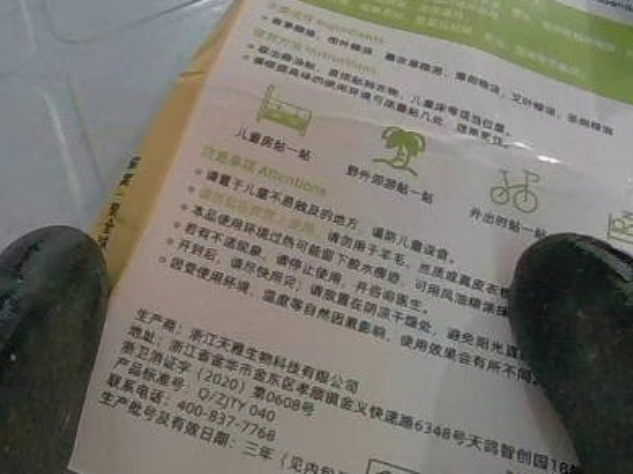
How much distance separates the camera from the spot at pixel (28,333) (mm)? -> 69
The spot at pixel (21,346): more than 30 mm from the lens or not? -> Yes.
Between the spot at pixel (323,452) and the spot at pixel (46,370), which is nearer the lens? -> spot at pixel (46,370)
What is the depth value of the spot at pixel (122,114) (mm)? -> 143
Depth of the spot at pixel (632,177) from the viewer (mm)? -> 124
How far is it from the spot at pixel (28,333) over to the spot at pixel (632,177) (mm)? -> 107
